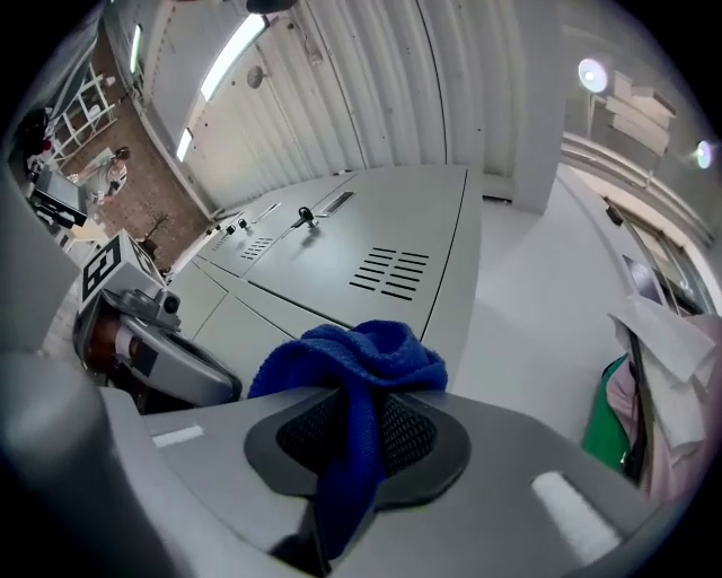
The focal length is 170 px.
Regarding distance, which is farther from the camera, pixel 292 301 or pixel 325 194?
pixel 325 194

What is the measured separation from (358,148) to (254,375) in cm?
178.2

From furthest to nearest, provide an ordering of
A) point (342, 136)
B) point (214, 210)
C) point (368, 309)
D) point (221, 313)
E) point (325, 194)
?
point (214, 210)
point (342, 136)
point (325, 194)
point (221, 313)
point (368, 309)

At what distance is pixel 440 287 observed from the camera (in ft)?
0.46

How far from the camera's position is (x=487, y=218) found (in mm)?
848

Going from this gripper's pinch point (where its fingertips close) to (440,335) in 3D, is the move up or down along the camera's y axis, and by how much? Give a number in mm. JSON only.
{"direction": "up", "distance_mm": 20}

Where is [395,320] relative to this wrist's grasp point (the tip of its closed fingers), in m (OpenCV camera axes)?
(0.035, -0.029, 0.027)

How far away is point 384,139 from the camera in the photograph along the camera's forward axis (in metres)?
1.12

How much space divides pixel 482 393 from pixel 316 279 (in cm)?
55.1

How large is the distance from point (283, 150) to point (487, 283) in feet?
7.73

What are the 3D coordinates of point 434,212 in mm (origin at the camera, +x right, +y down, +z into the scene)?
(103, -107, 211)

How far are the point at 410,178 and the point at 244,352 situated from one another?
0.41 metres

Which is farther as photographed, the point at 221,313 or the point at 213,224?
the point at 213,224

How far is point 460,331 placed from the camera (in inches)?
4.41

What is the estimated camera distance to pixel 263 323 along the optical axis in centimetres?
17.5

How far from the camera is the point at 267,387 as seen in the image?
8.8cm

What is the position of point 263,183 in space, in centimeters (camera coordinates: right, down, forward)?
(-148.6, -164.5, 214.6)

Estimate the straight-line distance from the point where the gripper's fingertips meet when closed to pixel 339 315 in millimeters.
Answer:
57

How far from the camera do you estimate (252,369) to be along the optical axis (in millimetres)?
142

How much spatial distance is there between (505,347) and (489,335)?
0.07m

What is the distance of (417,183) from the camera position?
0.29 metres

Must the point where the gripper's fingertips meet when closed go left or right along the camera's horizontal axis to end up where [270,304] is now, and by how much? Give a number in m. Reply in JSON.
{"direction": "left", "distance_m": 0.102}

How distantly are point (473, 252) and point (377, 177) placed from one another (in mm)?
321

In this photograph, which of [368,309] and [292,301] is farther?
[292,301]

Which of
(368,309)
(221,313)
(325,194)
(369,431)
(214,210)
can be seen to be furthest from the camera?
(214,210)

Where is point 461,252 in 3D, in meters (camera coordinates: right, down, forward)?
(0.103, -0.039, 0.156)

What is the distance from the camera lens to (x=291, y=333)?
0.511ft
